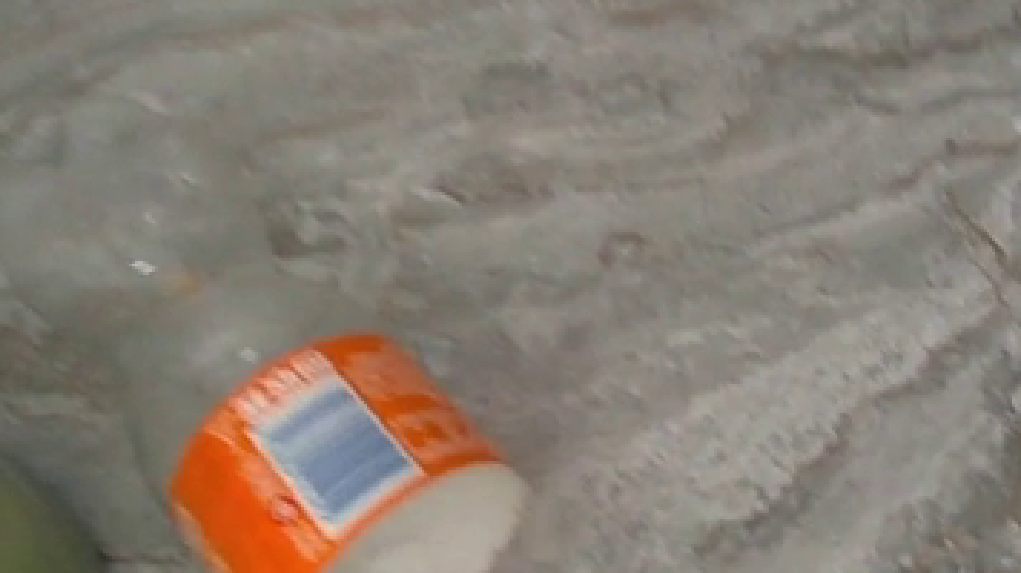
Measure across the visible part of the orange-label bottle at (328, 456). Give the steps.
Physical span ≈ 6.4 cm
Edges: (207, 561), (425, 374)
Apparent span = √((425 - 207)² + (561 - 374)²) = 287 px
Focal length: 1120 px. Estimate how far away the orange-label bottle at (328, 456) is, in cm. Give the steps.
Distance from the camera = focal length × physical span / apparent span = 1120 × 6.4 / 287 = 25.0 cm
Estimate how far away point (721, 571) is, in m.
0.285
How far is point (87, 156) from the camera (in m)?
0.326
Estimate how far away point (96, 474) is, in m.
0.335
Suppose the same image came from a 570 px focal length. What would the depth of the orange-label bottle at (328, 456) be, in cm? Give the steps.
Distance from the camera = focal length × physical span / apparent span = 570 × 6.4 / 287 = 12.7 cm
